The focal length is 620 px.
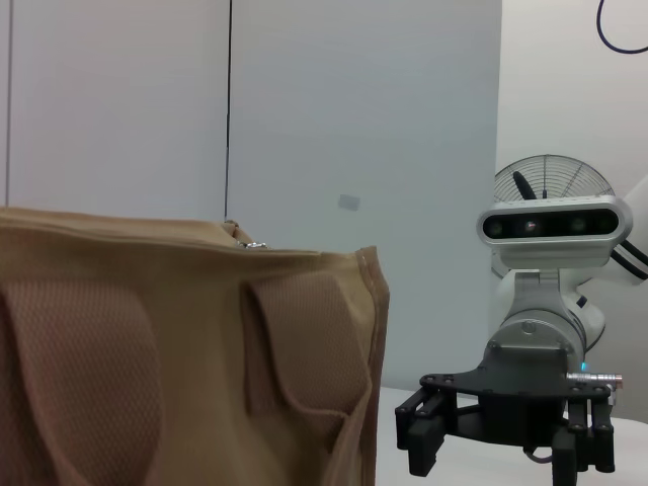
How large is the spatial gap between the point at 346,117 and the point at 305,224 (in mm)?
165

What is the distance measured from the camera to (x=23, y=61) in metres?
0.580

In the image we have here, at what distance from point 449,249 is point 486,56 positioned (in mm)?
257

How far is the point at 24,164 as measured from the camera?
590 millimetres

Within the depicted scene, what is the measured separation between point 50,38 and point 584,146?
155.8cm

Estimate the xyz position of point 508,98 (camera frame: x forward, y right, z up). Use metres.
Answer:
(1.859, 0.573, 0.440)

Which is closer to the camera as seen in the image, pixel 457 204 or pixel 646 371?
pixel 457 204

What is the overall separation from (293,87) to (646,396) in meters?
1.196

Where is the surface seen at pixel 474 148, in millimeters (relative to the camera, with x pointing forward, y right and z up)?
(816, 207, 129)

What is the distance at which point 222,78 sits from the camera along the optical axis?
915mm

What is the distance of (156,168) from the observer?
0.781 m

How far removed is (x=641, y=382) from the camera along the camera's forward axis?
4.994 feet

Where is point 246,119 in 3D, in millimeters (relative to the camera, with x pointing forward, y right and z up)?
(935, -107, 191)

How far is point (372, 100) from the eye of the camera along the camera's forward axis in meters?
0.867

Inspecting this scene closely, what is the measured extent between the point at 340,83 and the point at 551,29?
119.5 centimetres

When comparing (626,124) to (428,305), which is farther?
(626,124)

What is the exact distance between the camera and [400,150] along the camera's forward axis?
2.800 ft

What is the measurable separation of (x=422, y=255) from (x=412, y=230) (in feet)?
0.123

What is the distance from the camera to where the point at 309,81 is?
89.9 centimetres

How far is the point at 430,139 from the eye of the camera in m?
0.837

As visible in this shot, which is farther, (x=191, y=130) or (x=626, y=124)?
(x=626, y=124)
